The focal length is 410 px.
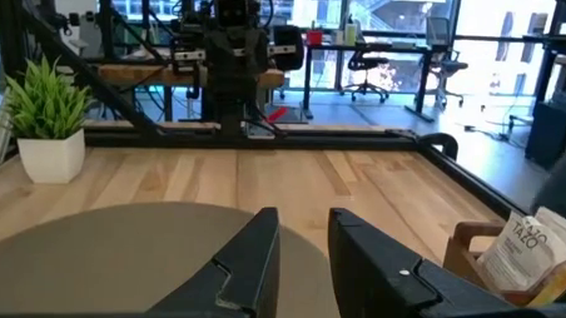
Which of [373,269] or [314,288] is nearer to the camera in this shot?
[373,269]

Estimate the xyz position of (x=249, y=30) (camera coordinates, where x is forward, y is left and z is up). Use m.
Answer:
(0.576, 0.047, 0.182)

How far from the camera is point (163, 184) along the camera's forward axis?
0.591 meters

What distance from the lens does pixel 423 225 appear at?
0.518 m

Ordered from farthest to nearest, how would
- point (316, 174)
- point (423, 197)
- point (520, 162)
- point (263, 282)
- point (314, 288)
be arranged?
point (520, 162), point (316, 174), point (423, 197), point (314, 288), point (263, 282)

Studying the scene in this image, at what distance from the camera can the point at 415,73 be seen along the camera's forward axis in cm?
477.6

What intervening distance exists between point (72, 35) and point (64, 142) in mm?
1719

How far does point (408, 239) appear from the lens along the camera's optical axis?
18.98 inches

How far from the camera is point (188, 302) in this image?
60 mm

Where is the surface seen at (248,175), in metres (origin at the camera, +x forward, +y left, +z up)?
(0.639, 0.055, -0.027)

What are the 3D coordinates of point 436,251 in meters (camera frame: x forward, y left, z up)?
(0.462, -0.173, -0.104)

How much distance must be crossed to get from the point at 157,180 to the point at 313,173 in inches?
9.67

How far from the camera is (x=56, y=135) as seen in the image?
548mm

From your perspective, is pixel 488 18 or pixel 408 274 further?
pixel 488 18

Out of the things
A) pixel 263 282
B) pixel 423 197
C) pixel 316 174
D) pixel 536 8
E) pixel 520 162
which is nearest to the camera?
pixel 263 282

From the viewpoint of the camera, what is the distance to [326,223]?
50.8cm

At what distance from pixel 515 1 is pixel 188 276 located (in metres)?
5.221

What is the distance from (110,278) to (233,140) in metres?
0.408

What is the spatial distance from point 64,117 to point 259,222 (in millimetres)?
546

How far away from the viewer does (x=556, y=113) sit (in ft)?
11.077

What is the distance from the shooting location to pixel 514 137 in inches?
163.07

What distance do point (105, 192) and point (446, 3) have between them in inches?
191.12

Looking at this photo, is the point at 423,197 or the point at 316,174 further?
the point at 316,174
